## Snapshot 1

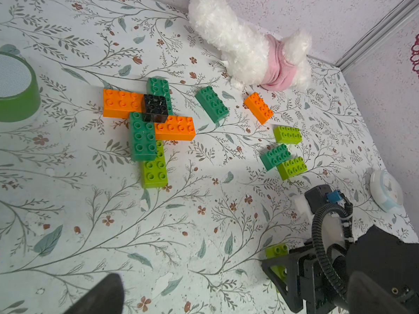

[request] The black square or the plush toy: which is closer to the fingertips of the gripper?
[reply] black square
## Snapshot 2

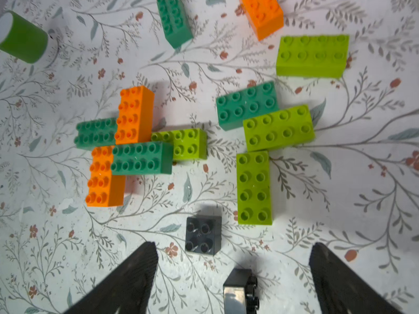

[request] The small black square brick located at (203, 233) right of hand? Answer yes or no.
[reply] no
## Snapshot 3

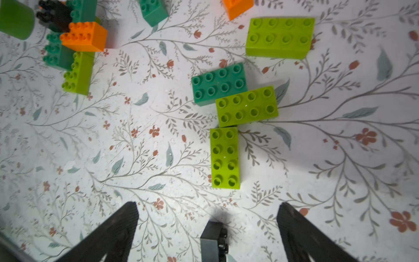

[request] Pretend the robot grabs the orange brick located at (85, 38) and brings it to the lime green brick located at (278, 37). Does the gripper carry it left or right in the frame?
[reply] right
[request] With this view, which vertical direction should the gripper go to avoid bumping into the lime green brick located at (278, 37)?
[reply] down
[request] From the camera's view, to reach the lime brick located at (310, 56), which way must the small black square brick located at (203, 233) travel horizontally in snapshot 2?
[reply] right
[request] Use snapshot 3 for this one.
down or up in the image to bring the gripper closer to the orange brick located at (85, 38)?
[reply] up
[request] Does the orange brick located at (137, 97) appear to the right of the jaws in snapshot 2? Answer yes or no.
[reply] no
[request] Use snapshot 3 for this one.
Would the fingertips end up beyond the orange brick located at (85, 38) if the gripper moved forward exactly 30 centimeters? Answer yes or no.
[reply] yes
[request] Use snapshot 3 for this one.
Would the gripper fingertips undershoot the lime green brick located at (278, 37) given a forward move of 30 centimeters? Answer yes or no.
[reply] no
